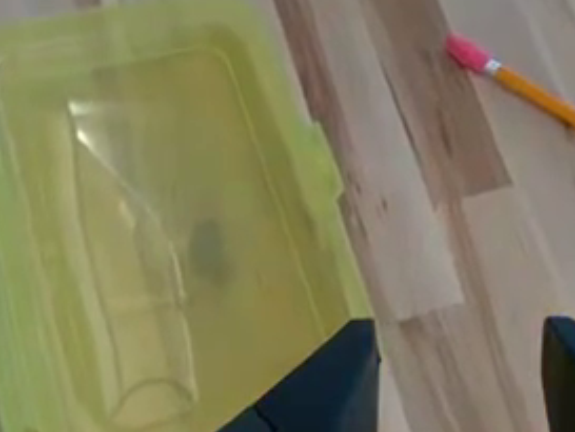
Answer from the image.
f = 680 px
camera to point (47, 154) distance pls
14.1 in
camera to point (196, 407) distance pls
12.1 in
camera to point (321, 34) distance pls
14.8 in
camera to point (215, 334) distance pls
12.6 in
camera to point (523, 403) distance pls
11.7 in
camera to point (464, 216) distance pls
13.1 in
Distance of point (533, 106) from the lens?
13.9 in
